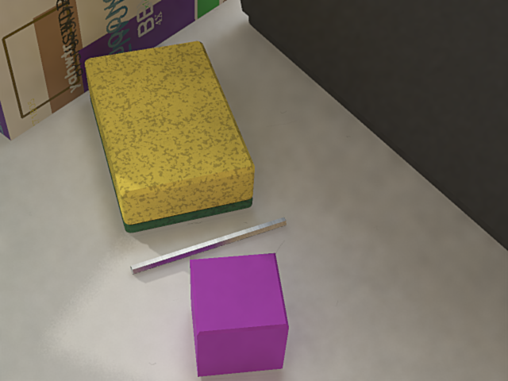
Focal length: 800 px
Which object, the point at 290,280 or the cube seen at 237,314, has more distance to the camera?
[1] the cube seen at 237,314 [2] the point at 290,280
[2] the point at 290,280

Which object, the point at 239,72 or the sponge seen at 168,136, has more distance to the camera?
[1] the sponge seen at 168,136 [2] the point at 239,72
[2] the point at 239,72

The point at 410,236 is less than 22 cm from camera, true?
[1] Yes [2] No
[2] No

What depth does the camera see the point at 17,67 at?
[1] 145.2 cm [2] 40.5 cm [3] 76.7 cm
[2] 40.5 cm

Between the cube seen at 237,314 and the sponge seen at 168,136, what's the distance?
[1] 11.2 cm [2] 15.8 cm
[1] 11.2 cm

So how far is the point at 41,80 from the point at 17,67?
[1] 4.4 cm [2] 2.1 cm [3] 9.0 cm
[2] 2.1 cm

